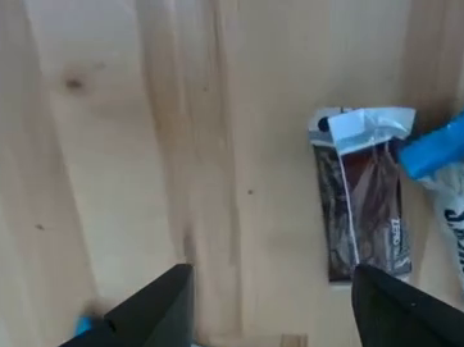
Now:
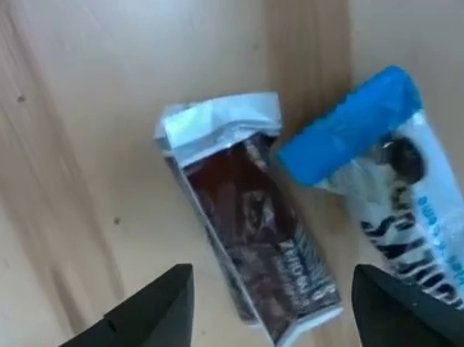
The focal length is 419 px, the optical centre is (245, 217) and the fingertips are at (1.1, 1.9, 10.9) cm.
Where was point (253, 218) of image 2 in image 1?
[376, 199]
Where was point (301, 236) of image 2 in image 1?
[402, 216]
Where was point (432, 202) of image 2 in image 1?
out of view
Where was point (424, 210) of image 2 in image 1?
out of view
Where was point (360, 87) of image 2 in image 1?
out of view
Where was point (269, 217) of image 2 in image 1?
[387, 199]
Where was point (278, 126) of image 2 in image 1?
[408, 133]
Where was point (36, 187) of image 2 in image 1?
[194, 157]
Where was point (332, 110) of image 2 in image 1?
[445, 125]
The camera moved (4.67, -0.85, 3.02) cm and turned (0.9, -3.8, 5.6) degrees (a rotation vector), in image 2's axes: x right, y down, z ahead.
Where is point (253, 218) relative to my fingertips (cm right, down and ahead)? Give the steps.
Same point in image 1: (376, 199)
Lens distortion: small
With the camera's turn undone = (376, 199) rotated by (-0.9, 3.8, -5.6) degrees = (405, 191)
Disparity in x = 405 − 253 = 152 px
Pixels from centre = 405 − 245 = 160 px
Depth = (focal length × move right − pixels from centre × move ahead) ÷ disparity = (419 × 4.67 − 160 × 3.02) ÷ 152 = (1956.73 − 483.2) ÷ 152 = 1473.53 ÷ 152 = 9.7 cm
Right of the camera = (x − centre x) × depth ÷ focal length = (253 − 245) × 9.7 ÷ 419 = 0.2 cm
Down from the camera = (y − centre y) × depth ÷ focal length = (218 − 217) × 9.7 ÷ 419 = 0.0 cm
From the fingertips = (right, down, depth) − fingertips = (0.2, 0.0, 9.7) − (1.1, 1.9, 10.9) = (-0.9, -1.9, -1.2) cm
Between the fingers? no
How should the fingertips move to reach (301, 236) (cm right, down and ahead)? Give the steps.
Same point in image 1: (402, 216)
Lens distortion: small
With the camera's turn undone = (402, 216) rotated by (-0.9, 3.8, -5.6) degrees = (434, 206)
Disparity in x = 434 − 301 = 133 px
Pixels from centre = 434 − 245 = 189 px
Depth = (focal length × move right − pixels from centre × move ahead) ÷ disparity = (419 × 4.67 − 189 × 3.02) ÷ 133 = (1956.73 − 570.78) ÷ 133 = 1385.95 ÷ 133 = 10.4 cm
Right of the camera = (x − centre x) × depth ÷ focal length = (301 − 245) × 10.4 ÷ 419 = 1.4 cm
Down from the camera = (y − centre y) × depth ÷ focal length = (236 − 217) × 10.4 ÷ 419 = 0.5 cm
From the fingertips = (right, down, depth) − fingertips = (1.4, 0.5, 10.4) − (1.1, 1.9, 10.9) = (0.3, -1.4, -0.5) cm
Between the fingers? maybe
